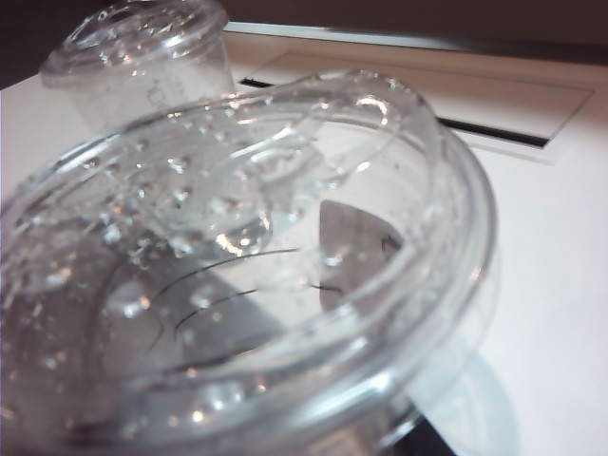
Along the optical axis, the surface at (247, 20) is offset behind the surface at (532, 16) by 0.294m.
Along the optical axis, the surface at (34, 165) is offset behind the surface at (481, 363) by 0.290m.
Along the optical axis, the surface at (28, 84) is offset behind the surface at (523, 251) by 0.535m.
